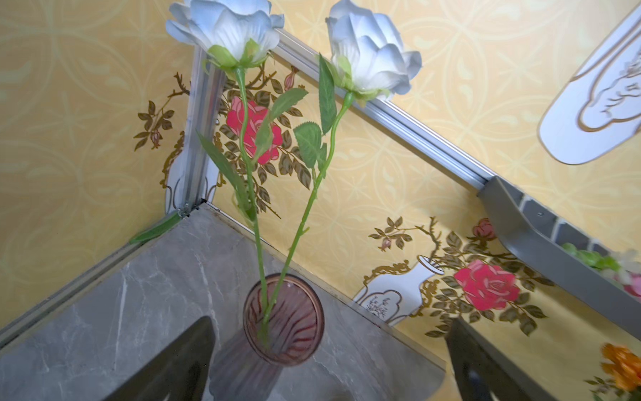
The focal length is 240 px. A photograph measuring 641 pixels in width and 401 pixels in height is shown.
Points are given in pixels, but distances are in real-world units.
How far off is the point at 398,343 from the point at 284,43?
64.0cm

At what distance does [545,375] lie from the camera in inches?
21.43

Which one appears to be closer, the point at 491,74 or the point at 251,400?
the point at 491,74

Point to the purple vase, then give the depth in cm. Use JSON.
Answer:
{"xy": [238, 380], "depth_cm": 32.9}

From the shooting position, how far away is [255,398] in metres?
0.352

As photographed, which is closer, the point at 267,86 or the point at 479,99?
the point at 479,99

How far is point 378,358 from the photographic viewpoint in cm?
52.9

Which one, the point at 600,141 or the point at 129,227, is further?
the point at 129,227

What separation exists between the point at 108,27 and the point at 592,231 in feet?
2.391

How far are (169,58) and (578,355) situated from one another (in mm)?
931

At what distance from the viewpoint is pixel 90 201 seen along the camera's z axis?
0.373 metres

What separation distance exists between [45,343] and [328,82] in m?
0.486

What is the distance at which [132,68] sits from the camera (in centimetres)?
31.9

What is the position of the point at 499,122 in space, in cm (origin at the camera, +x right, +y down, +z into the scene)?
(26.9, -11.0, 34.8)

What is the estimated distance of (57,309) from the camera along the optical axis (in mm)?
367

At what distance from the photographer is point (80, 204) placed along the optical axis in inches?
14.19

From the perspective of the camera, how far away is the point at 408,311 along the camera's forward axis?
58.0cm

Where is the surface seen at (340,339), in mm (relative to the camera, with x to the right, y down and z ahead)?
(45, 281, 521)
